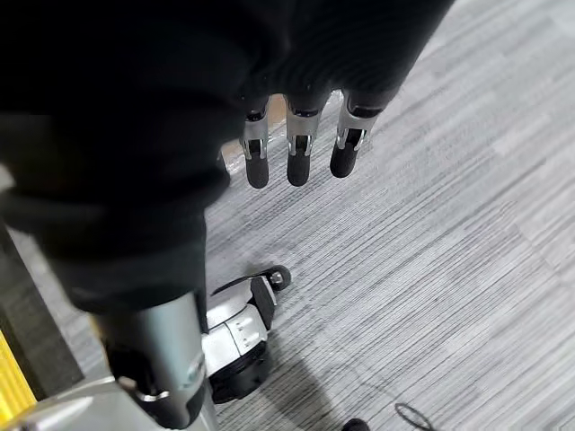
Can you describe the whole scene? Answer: A large black robotic hand fills the upper left, with three slim fingers that have silver joints and black tips. Below it is a white and black mechanical part, and a yellow object shows at the lower left edge. The background is a light grey floor with a streaky texture.
how far between the spot at pixel (346, 145) and the spot at pixel (353, 292)
[centimeters] Just the number. Answer: 51.2
What's the depth to the spot at pixel (353, 292) (centimeters)? Just the number. Answer: 60.3
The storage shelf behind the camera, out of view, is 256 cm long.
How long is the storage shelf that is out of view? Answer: 256 cm
camera distance: the grey floor located at (467, 207) less than the spot at pixel (346, 145)? Answer: No
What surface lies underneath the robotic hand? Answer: A grey floor with a streaky pattern is under the hand.
I want the one farther from the camera, the spot at pixel (427, 14) or the spot at pixel (277, 368). Answer: spot at pixel (277, 368)
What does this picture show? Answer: It shows a close-up of a dark robotic hand with metal-jointed fingers above a grey, streaky floor.
